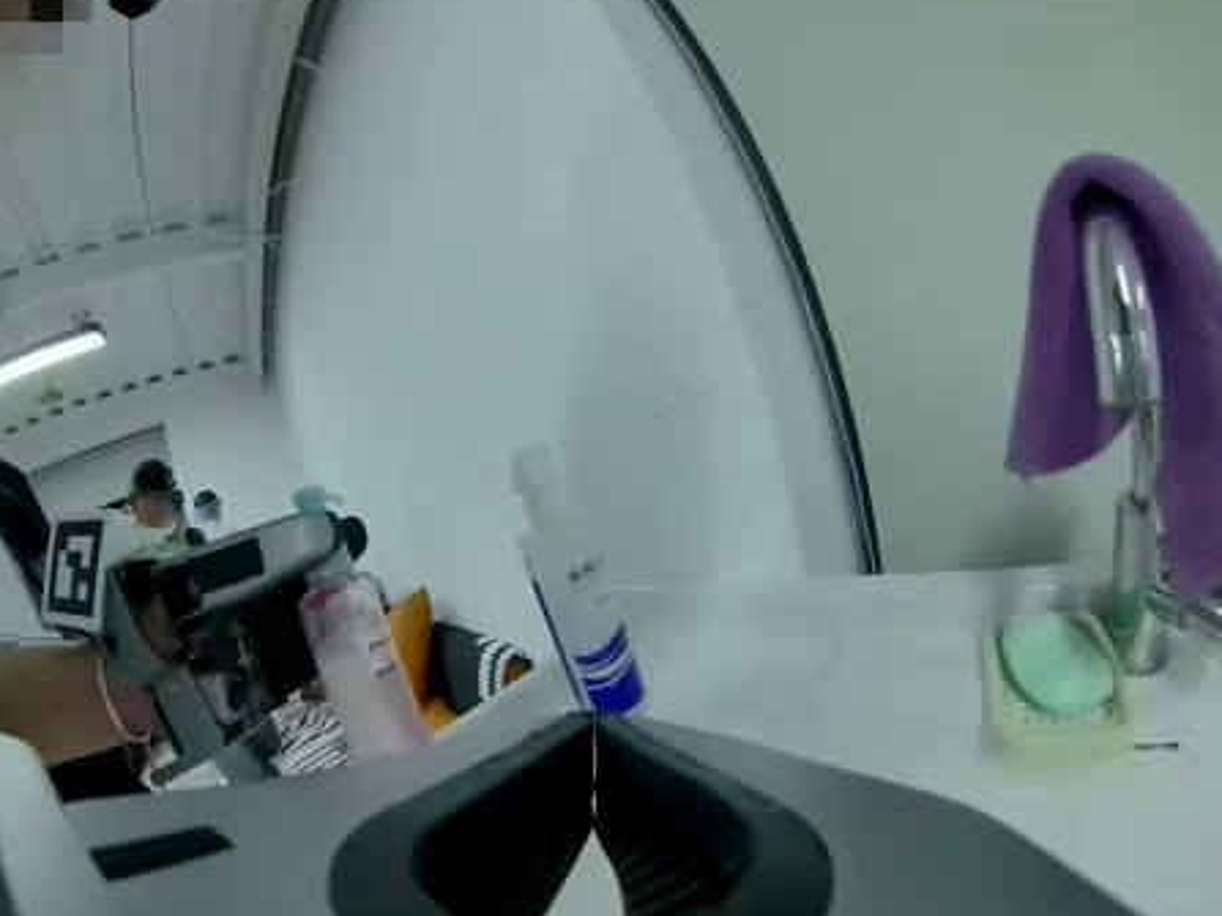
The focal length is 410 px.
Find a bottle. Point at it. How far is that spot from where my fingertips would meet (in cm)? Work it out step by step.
Where the fingertips would meet: at (575, 710), depth ≈ 10.7 cm
Bottle: at (569, 575), depth ≈ 30.4 cm
Forward = object depth - fingertip depth = 30.4 - 10.7 = 19.7 cm
Right of the fingertips ≈ -1.6 cm
Down from the fingertips ≈ -0.9 cm
Distance = √(forward² + right² + down²) = √(19.7² + (-1.6)² + (-0.9)²) = 19.8 cm
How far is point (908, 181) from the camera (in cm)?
29.9
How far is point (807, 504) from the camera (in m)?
0.378
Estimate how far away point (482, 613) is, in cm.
95.9
